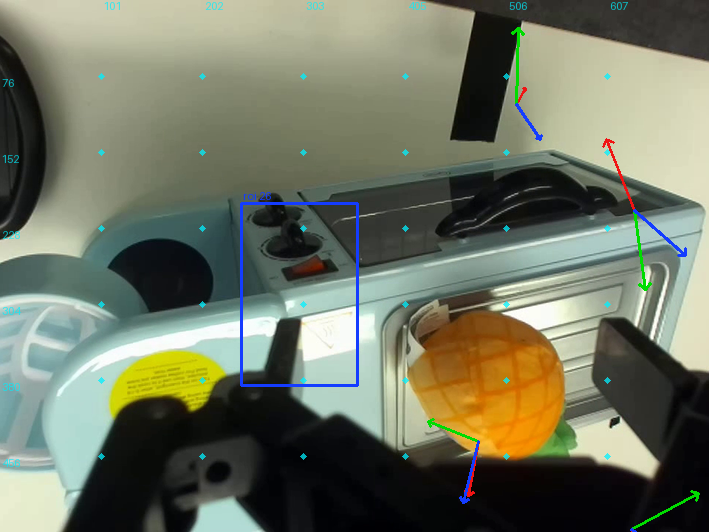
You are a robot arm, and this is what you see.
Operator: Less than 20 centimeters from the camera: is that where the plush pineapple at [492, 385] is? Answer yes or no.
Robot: no
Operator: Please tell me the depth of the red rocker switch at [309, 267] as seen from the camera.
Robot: 32.9 centimeters
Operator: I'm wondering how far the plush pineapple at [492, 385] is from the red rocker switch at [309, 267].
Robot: 12.6 centimeters
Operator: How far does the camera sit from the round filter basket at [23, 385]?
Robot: 33.7 centimeters
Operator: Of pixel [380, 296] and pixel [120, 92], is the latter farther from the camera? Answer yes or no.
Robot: yes
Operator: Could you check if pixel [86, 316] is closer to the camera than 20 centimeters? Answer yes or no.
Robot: no
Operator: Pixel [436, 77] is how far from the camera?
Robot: 49.1 centimeters
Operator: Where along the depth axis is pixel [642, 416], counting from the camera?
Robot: 13.6 centimeters
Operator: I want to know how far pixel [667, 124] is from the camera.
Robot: 59.1 centimeters
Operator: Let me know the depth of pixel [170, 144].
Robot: 44.8 centimeters
